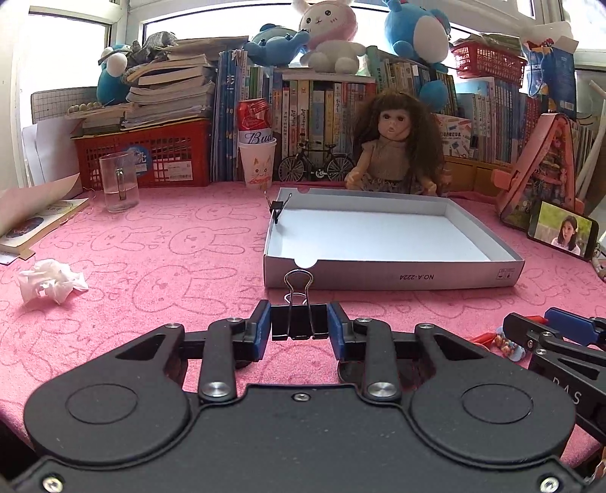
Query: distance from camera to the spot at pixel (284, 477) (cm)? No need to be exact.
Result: Close to 4 cm.
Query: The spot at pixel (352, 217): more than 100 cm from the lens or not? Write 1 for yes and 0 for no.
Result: 0
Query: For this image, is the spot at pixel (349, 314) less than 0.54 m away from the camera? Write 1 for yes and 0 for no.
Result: 1
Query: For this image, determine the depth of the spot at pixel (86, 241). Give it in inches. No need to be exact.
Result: Somewhere near 13 in.
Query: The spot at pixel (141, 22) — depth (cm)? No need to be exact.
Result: 60 cm, roughly.
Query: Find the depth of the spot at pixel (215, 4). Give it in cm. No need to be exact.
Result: 59 cm.
